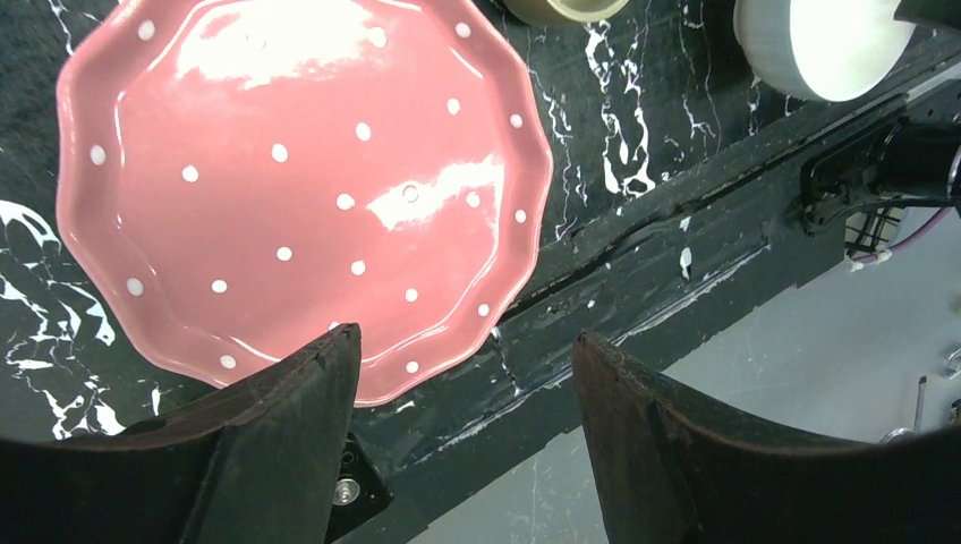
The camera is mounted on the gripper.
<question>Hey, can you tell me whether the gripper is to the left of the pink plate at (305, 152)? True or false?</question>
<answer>False</answer>
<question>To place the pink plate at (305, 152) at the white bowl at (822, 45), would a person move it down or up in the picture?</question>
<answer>Up</answer>
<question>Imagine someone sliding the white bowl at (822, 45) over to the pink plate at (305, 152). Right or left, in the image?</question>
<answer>Left</answer>
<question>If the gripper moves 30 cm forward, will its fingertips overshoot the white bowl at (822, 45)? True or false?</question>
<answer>True</answer>
